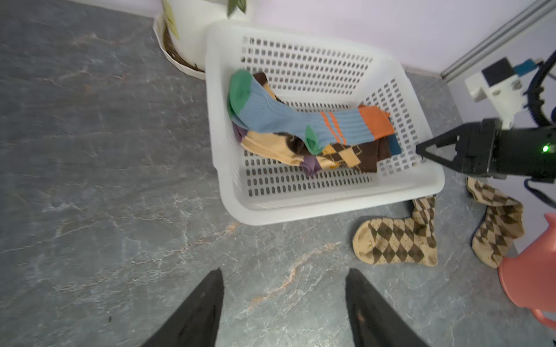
If I'm looking through this camera, how far away is the argyle sock at (501,228)? [meters]
Approx. 0.469 m.

Wider than 0.5 m? I mean the basket at (323,74). (yes/no)
No.

